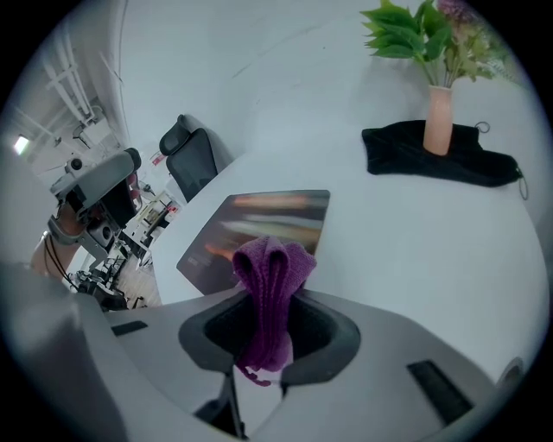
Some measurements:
Which object has the greater depth, the spot at x=157, y=170 or the spot at x=263, y=322?
1: the spot at x=157, y=170
2: the spot at x=263, y=322
-> 1
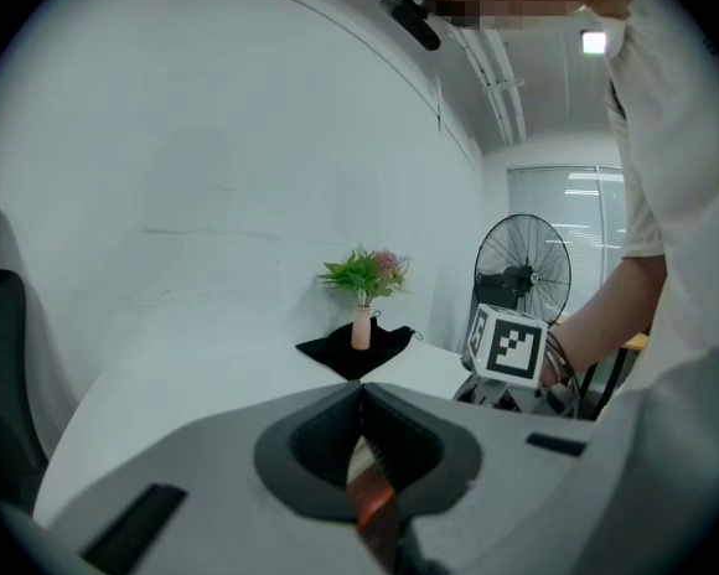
Which object has the greater depth, the spot at x=471, y=203 or the spot at x=232, y=201?
1: the spot at x=471, y=203
2: the spot at x=232, y=201
-> 1
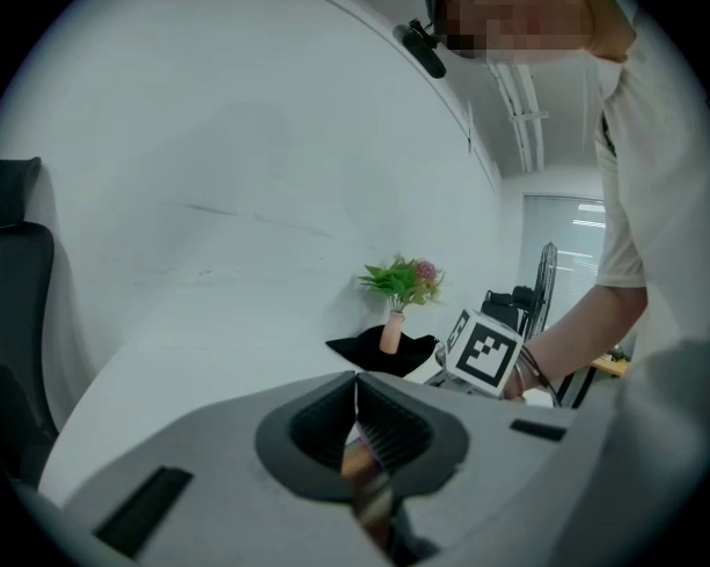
Which object has the greater depth, the spot at x=447, y=222 or the spot at x=216, y=170?
1: the spot at x=216, y=170
2: the spot at x=447, y=222
-> 2
